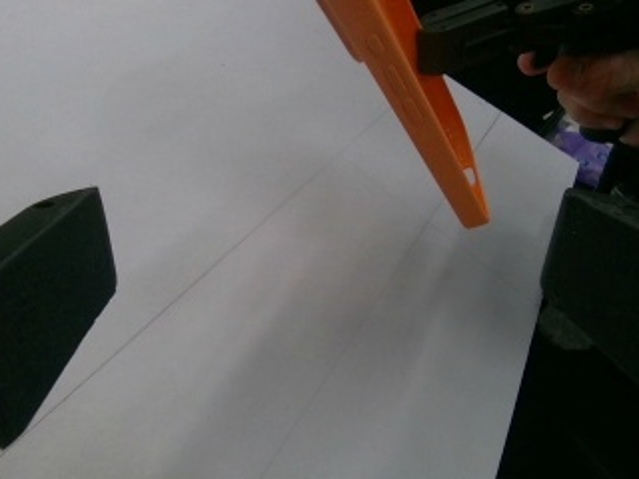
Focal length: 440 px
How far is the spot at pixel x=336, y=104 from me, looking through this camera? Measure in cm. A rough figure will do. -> 41 centimeters
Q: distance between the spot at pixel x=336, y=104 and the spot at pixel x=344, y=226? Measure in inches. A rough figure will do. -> 6 inches
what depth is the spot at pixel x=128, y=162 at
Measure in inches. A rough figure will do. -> 11 inches
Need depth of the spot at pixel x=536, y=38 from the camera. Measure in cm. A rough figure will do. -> 20 centimeters
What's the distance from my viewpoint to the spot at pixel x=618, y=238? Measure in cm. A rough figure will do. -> 8 centimeters
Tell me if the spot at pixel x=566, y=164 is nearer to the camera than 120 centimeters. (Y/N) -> Y
